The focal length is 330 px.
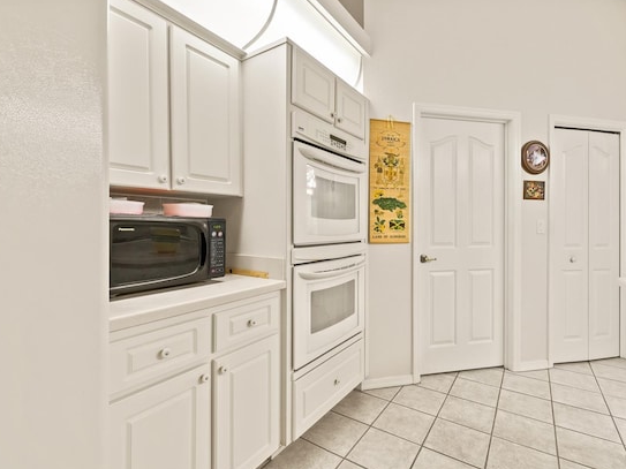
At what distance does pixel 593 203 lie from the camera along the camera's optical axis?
277cm

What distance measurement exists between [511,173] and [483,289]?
3.24 ft

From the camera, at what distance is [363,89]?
2.43 metres

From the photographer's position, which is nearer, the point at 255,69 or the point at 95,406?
the point at 95,406

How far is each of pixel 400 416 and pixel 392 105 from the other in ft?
7.05

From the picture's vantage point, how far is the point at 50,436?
418 mm

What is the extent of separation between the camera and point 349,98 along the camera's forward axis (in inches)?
82.9

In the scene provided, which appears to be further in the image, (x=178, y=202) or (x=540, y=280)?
(x=540, y=280)

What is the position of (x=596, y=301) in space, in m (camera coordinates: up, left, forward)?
(-0.60, -2.54, 2.82)

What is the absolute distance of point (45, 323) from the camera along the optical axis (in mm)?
411

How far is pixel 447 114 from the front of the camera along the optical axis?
2547 millimetres

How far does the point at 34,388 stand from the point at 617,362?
395cm

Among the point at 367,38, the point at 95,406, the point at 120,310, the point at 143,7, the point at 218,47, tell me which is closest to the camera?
the point at 95,406

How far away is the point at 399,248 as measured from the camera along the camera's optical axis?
97.4 inches

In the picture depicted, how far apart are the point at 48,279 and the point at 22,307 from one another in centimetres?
4

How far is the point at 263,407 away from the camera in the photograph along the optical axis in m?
1.50

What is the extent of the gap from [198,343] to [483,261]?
92.6 inches

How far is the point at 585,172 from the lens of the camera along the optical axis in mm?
2764

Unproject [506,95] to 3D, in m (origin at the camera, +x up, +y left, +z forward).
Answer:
(1.14, -1.59, 2.61)

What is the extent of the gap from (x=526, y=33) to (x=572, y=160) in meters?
1.14

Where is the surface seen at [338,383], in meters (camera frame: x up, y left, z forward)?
(-0.88, -0.16, 1.97)

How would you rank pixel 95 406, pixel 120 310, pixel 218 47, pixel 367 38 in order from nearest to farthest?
1. pixel 95 406
2. pixel 120 310
3. pixel 218 47
4. pixel 367 38

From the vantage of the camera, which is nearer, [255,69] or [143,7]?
[143,7]
